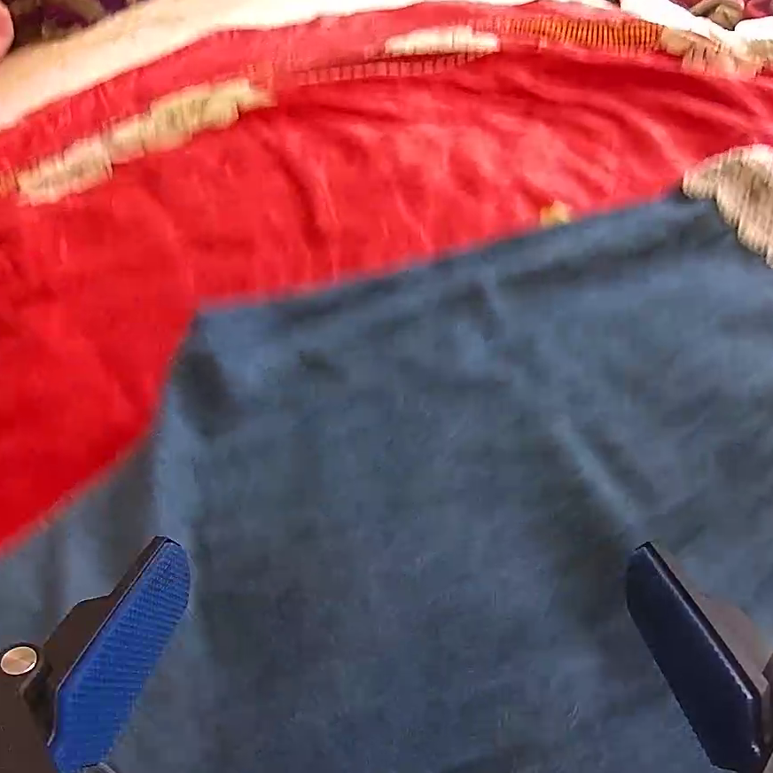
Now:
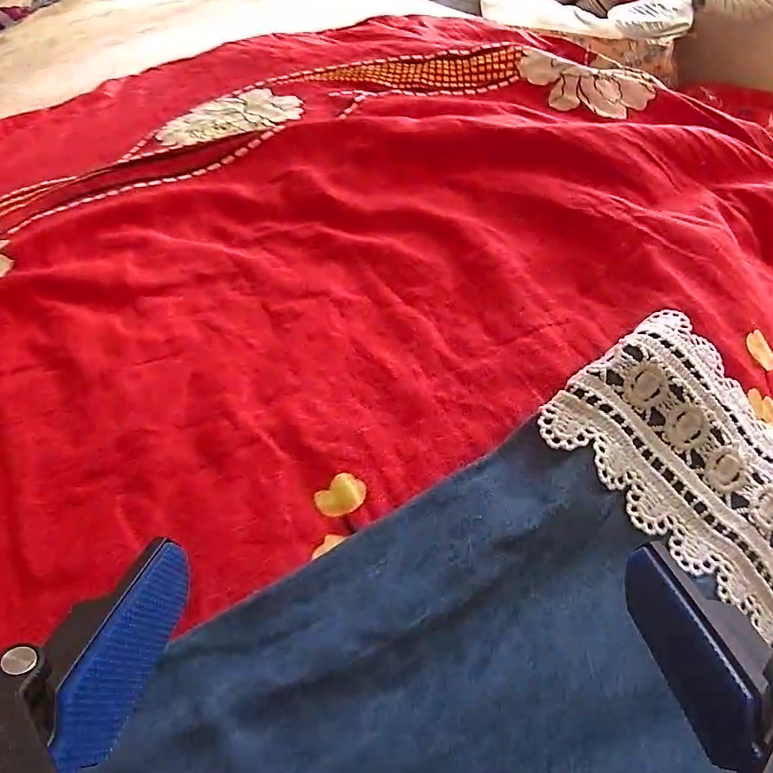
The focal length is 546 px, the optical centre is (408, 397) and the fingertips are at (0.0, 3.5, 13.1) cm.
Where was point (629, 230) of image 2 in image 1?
[739, 131]
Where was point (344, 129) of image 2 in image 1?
[536, 55]
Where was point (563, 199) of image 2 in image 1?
[693, 110]
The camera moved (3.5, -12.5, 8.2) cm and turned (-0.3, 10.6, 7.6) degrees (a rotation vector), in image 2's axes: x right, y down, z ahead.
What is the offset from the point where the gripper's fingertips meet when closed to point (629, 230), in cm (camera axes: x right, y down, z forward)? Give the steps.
In image 1: (739, 131)
Lens distortion: too large to triangulate
Estimated depth ≈ 23.4 cm
Right of the camera ≈ 10.5 cm
Down from the camera ≈ -7.9 cm
From the fingertips = (right, down, depth) − fingertips = (10.5, -7.9, 23.4) − (0.0, 3.5, 13.1) = (10.5, -11.4, 10.3) cm
Between the fingers? no
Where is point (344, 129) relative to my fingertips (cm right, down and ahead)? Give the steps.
In image 1: (536, 55)
Lens distortion: too large to triangulate
Estimated depth ≈ 28.8 cm
Right of the camera ≈ -3.7 cm
Down from the camera ≈ -15.5 cm
From the fingertips = (right, down, depth) − fingertips = (-3.7, -15.5, 28.8) − (0.0, 3.5, 13.1) = (-3.7, -19.0, 15.7) cm
Between the fingers? no
